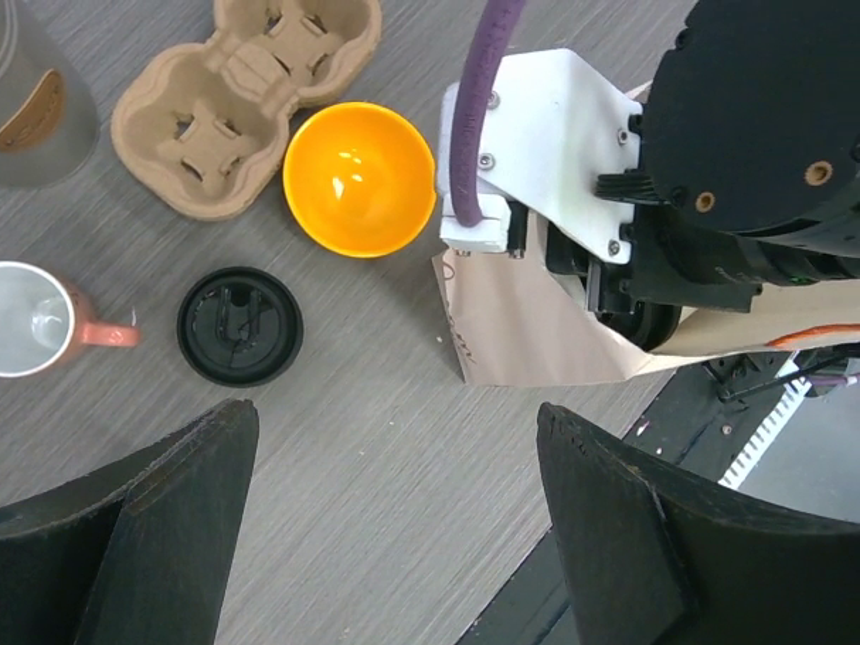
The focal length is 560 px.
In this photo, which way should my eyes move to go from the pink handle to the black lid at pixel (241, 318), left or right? right
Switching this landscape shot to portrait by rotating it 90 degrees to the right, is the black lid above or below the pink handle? below
